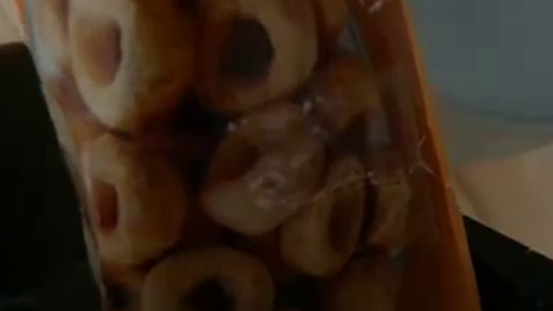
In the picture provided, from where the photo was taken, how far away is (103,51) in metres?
0.057

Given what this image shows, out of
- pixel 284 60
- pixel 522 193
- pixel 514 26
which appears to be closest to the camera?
pixel 284 60

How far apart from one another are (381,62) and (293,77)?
14 millimetres

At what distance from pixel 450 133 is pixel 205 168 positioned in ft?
0.930

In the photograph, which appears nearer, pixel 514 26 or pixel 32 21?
pixel 32 21

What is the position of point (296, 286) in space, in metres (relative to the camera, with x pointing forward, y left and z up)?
(0.064, -0.003, -0.017)

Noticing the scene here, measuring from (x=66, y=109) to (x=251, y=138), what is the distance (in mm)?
24

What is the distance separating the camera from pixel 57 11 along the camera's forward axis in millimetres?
59

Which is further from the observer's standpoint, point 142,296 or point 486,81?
point 486,81

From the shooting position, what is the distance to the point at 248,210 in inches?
2.39

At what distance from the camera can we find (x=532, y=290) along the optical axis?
0.064 m

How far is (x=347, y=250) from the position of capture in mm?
66

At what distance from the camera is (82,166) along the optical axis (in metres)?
0.060

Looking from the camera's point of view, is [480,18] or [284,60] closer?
[284,60]

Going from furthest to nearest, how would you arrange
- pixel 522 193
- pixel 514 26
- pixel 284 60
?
pixel 522 193 → pixel 514 26 → pixel 284 60

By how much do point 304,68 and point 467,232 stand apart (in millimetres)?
43

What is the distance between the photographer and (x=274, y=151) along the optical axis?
61mm

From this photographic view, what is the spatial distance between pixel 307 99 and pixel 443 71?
26.2cm

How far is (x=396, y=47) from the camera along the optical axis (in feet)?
0.222

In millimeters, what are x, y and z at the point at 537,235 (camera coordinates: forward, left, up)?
(319, -169, -52)

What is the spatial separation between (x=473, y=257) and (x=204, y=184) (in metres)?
0.044

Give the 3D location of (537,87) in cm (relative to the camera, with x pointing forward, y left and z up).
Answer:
(28.4, -15.2, 4.0)

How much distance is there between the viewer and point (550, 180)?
30.6 centimetres
